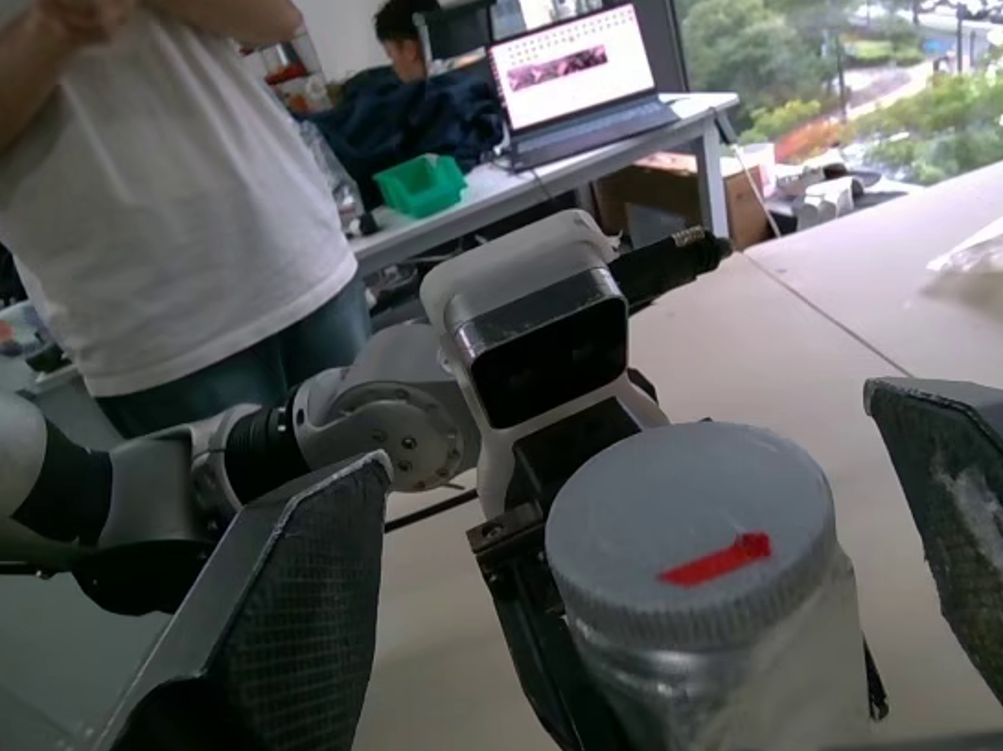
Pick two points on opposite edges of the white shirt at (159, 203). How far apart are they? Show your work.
Actual size ≈ 36.6 cm
Opposite edges: (25, 287), (291, 122)
Size in the image = √((291 - 25)² + (287 - 122)²) = 313 px
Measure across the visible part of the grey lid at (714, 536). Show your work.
Actual size ≈ 3.9 cm
Opposite edges: (547, 536), (834, 536)
Size in the image = 834 - 547 = 287 px
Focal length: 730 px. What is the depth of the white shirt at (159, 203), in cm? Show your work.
Depth = focal length · actual size / size in the image = 730 · 36.6 / 313 = 85.4 cm
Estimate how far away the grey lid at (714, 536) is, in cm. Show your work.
Depth = focal length · actual size / size in the image = 730 · 3.9 / 287 = 9.9 cm
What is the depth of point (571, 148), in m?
1.291
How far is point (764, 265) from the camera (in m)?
0.652
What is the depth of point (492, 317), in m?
0.166
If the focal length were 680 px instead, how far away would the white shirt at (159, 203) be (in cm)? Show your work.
Depth = focal length · actual size / size in the image = 680 · 36.6 / 313 = 79.5 cm
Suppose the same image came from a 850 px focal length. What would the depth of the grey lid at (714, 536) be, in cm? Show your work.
Depth = focal length · actual size / size in the image = 850 · 3.9 / 287 = 11.6 cm
